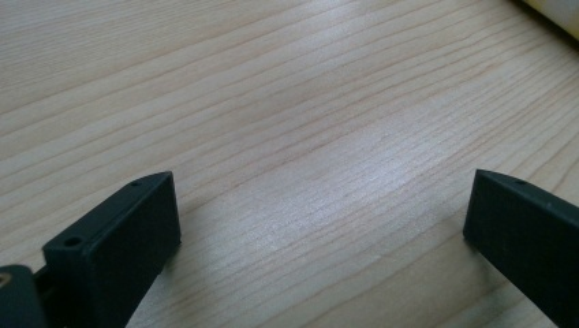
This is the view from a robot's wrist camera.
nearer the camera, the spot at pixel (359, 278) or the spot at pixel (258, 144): the spot at pixel (359, 278)
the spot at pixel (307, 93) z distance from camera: 12.2 centimeters
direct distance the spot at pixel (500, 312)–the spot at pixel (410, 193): 4.2 centimeters
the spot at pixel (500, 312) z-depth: 8.7 centimeters
